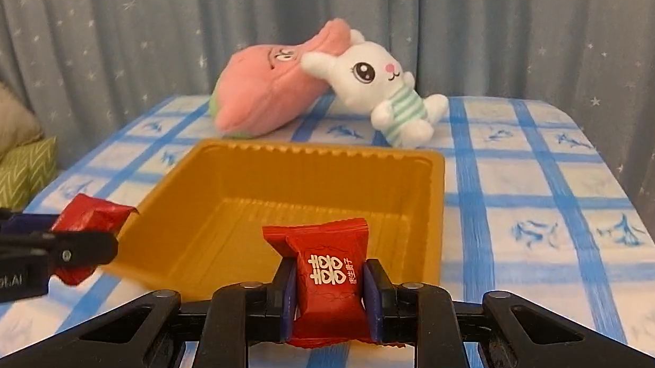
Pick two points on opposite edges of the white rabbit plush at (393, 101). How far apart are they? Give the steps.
True span ~ 15.3 cm
Edge pixels: (336, 56), (433, 132)
Span in the image = sqrt((433 - 336)**2 + (132 - 56)**2) = 123 px
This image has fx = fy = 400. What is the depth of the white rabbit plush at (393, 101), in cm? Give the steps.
Distance from the camera = focal length * true span / span in the image = 400 * 15.3 / 123 = 49.8 cm
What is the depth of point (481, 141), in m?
0.54
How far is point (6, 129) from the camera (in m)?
0.89
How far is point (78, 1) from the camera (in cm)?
75.5
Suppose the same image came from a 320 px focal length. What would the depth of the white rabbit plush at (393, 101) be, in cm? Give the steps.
Distance from the camera = focal length * true span / span in the image = 320 * 15.3 / 123 = 39.8 cm
